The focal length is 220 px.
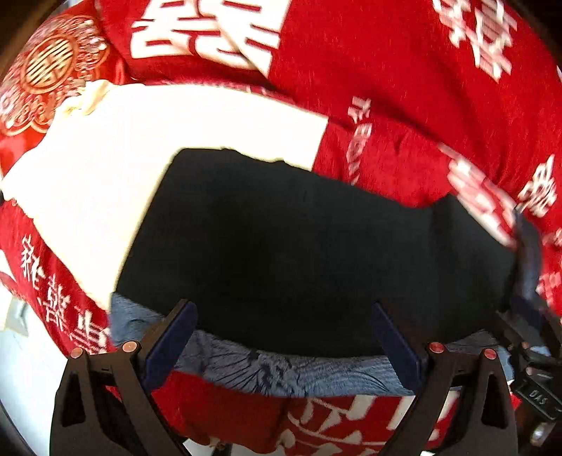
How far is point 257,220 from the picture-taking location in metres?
0.172

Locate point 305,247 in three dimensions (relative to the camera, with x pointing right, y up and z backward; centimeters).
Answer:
(1.8, -0.7, -17.0)

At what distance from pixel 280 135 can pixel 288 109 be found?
0.076 metres

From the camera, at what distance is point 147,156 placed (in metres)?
0.206

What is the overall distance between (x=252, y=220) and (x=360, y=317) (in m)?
0.115

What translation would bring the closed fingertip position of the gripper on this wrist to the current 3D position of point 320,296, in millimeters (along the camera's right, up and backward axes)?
(29, -8, -26)

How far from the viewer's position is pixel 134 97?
258 mm

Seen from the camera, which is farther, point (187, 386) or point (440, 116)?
point (440, 116)

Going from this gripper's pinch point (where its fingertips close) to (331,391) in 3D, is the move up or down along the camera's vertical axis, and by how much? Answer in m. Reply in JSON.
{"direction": "down", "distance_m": 0.062}

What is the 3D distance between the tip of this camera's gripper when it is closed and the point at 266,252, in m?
0.043

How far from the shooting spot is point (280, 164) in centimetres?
19.8

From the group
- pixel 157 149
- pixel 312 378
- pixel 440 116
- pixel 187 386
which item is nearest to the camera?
pixel 312 378

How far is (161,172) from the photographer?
20.0 cm

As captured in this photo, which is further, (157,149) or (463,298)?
(157,149)

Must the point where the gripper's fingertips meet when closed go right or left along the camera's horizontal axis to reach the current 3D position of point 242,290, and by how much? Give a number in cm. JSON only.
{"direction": "left", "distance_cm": 2.8}

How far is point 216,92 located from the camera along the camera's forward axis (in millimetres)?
280

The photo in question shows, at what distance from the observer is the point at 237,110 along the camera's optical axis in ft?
0.879

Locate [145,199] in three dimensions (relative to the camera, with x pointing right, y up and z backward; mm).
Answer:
(-136, 39, -183)

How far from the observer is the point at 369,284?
16.5cm

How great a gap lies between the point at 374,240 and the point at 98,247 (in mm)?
262

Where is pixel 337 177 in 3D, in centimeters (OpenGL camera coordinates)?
(6.8, 7.7, -26.0)

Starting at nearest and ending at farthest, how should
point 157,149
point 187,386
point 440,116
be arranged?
point 187,386, point 157,149, point 440,116

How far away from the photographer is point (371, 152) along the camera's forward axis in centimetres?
30.2

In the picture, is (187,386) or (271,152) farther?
(271,152)

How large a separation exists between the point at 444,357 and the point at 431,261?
15.0 centimetres

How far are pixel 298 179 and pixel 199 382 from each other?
0.201 metres

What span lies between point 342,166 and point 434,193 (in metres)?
0.145
